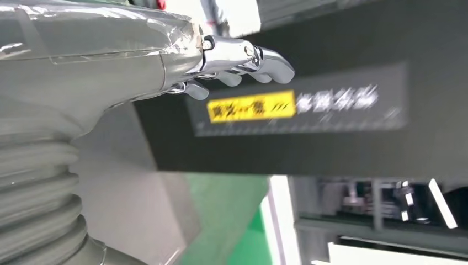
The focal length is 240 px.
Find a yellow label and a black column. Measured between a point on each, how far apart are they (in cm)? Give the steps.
Yellow label: at (251, 106), depth ~ 23.7 cm
Black column: at (342, 110), depth ~ 20.0 cm
Offset in the image plane ~ 7.4 cm
Depth offset = 23.7 - 20.0 = 3.7 cm
Total distance = sqrt(offset in the image plane**2 + depth offset**2) = sqrt(7.4**2 + 3.7**2) = 8.3 cm
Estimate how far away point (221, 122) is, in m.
0.261
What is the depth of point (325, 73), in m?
0.195
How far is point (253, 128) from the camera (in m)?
0.246
